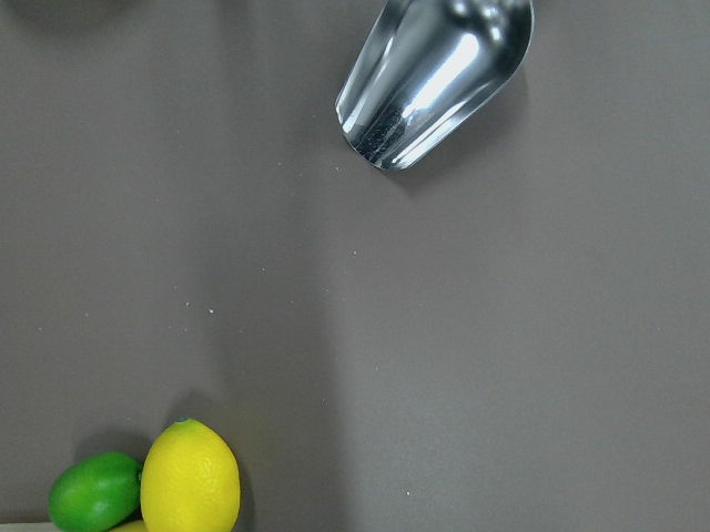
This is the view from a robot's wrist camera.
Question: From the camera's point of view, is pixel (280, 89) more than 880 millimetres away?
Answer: No.

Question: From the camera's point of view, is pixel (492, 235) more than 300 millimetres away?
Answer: Yes.

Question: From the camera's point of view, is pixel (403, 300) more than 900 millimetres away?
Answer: No.

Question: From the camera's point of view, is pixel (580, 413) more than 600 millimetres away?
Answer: No.

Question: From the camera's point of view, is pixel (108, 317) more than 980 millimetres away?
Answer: No.

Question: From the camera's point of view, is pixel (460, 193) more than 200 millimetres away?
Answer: Yes.

